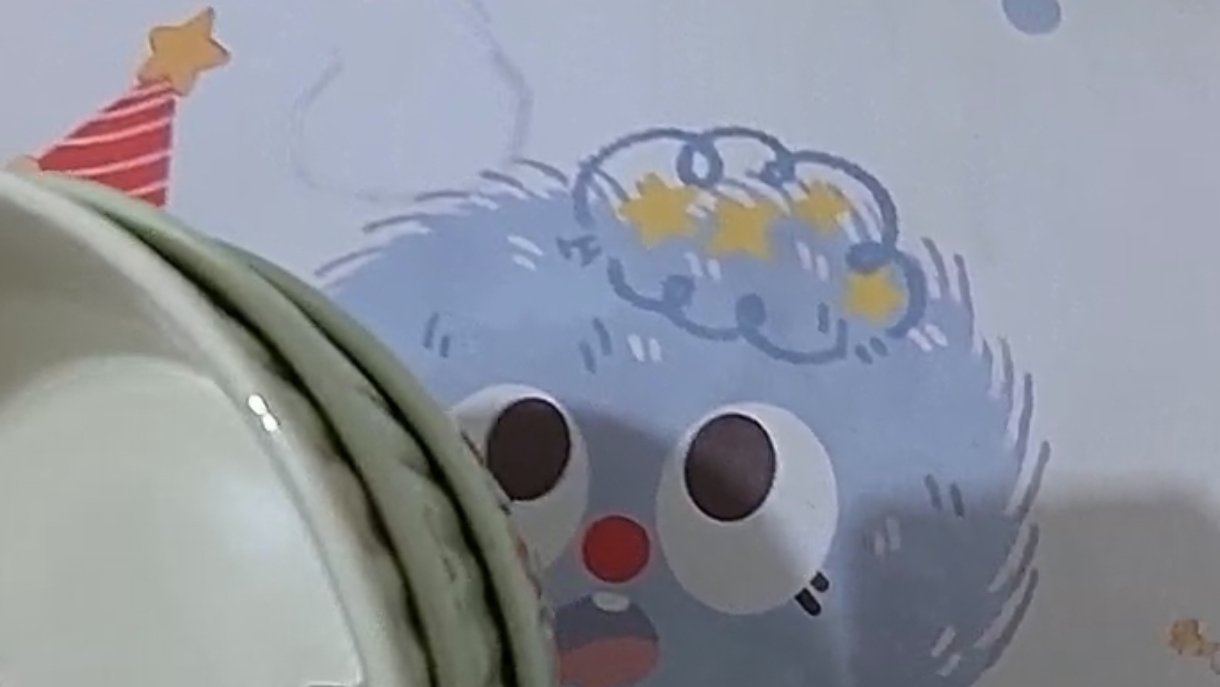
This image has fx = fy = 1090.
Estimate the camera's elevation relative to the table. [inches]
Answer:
9.3
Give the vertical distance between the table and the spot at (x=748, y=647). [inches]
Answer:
0.0
